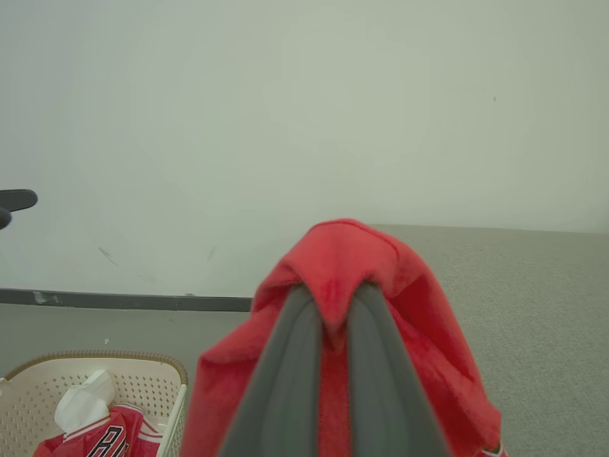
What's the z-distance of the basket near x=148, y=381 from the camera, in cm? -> 53.7 cm
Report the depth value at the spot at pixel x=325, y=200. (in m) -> 0.680 m
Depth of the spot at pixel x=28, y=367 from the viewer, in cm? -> 50.5 cm
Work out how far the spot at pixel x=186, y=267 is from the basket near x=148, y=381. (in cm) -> 29.0 cm
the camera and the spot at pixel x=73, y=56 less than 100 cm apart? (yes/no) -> yes
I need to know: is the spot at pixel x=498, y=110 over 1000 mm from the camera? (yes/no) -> no
